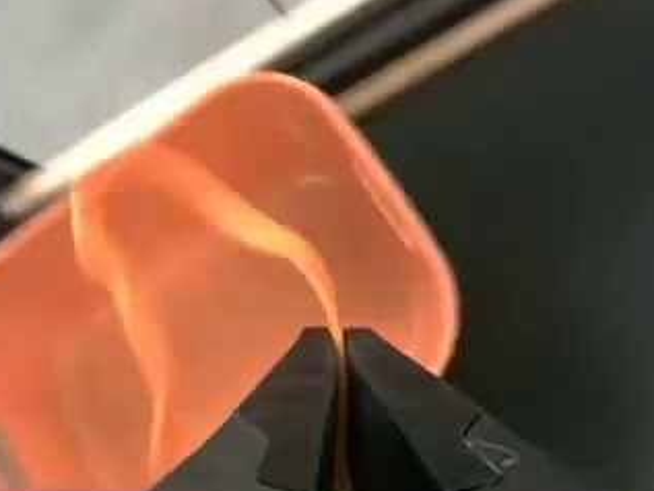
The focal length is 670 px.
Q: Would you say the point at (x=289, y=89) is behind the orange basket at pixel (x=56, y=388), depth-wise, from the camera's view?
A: No
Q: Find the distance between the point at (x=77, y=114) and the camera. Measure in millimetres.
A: 1290
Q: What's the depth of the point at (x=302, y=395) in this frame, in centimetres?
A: 8.0
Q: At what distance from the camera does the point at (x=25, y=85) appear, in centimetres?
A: 134.1
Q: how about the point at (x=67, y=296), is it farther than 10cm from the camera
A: Yes
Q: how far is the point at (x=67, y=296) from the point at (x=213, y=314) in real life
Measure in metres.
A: 0.053
